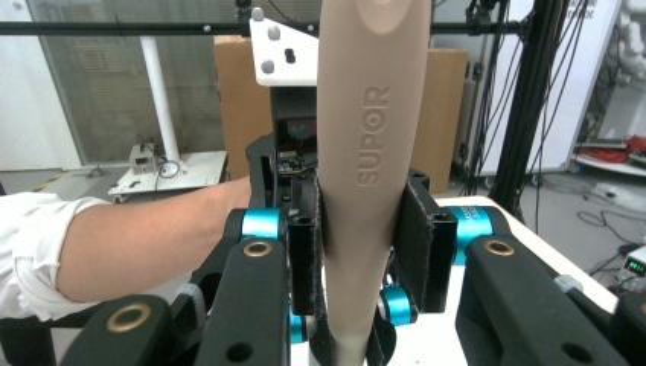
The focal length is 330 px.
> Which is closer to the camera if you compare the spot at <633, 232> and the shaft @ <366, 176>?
the shaft @ <366, 176>
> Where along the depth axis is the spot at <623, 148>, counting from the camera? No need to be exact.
2.4 m
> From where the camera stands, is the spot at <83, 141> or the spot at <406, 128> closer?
the spot at <406, 128>
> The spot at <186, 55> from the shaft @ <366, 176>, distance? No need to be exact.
3.1 m
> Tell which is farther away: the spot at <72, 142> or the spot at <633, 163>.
the spot at <72, 142>
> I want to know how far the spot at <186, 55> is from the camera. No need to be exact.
2.8 m
